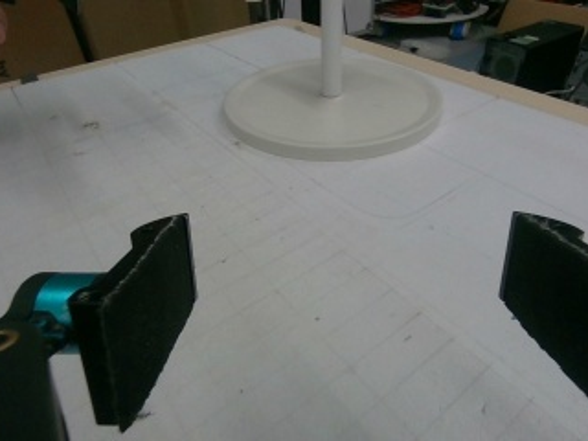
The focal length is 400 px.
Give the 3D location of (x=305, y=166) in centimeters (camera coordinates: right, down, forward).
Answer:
(0.9, -4.2, 31.1)

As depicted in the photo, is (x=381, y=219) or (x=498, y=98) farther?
(x=498, y=98)

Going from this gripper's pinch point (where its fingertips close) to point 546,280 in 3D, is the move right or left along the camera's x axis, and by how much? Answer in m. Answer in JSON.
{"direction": "right", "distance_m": 0.042}

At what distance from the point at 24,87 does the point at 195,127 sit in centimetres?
26.6

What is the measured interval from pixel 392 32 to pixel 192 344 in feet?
9.003

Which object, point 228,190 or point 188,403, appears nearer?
point 188,403

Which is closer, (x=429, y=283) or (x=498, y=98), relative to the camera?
(x=429, y=283)

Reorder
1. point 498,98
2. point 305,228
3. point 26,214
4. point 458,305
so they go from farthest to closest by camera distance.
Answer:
1. point 498,98
2. point 26,214
3. point 305,228
4. point 458,305

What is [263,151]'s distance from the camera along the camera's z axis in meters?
0.331

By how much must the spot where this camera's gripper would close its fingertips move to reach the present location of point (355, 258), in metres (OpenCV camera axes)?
(0.023, 0.015, 0.118)

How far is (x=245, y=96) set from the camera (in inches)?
15.59

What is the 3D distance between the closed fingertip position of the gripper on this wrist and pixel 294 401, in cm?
9.0

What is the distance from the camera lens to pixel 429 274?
0.216 m

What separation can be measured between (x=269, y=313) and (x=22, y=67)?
5.479 feet

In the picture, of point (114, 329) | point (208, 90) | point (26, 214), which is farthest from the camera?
point (208, 90)

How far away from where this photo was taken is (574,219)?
242 millimetres

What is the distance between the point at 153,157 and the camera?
335mm

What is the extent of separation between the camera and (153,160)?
0.332 meters

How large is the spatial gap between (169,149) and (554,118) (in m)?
0.339

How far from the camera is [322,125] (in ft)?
1.110

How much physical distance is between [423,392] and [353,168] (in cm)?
17.7

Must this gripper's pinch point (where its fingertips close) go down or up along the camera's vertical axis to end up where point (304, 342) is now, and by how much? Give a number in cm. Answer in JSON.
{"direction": "down", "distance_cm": 5.2}

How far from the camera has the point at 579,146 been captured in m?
0.308

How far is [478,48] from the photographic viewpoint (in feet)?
7.449

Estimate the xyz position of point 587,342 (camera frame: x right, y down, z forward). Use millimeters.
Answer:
(55, 23, 73)

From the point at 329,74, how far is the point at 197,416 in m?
0.306

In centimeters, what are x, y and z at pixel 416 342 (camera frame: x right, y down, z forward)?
(5.7, 5.7, 18.4)
